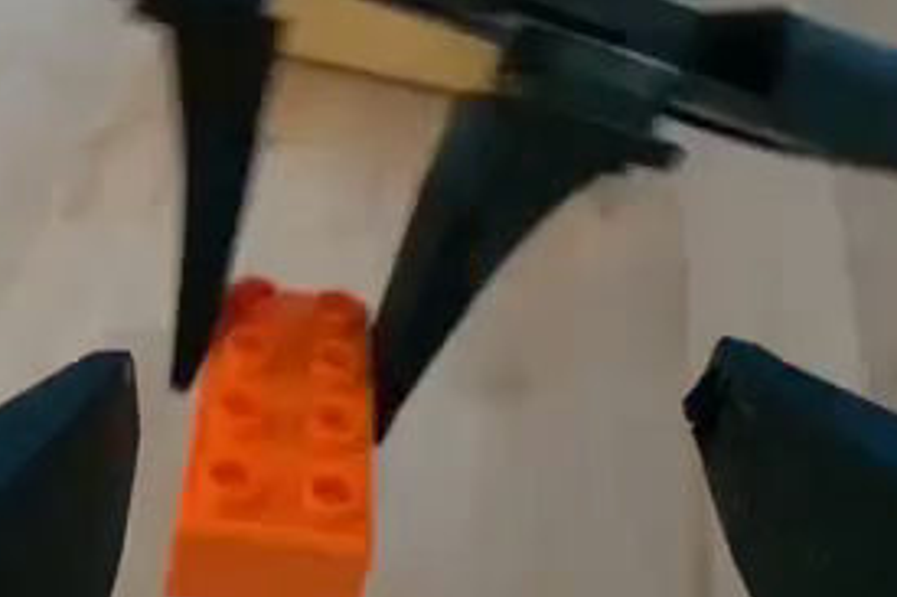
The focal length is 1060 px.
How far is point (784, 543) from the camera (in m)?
0.090
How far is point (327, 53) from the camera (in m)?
0.424
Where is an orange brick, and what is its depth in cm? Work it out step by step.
Location: (272, 517)
Opposite edges: (195, 434), (369, 463)
Size in the image = sqrt((369 - 195)^2 + (463 - 434)^2) = 176 px
Real size: about 3.1 cm
Distance from the camera = focal length * real size / size in the image = 1060 * 3.1 / 176 = 18.7 cm
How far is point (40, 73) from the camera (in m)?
0.479
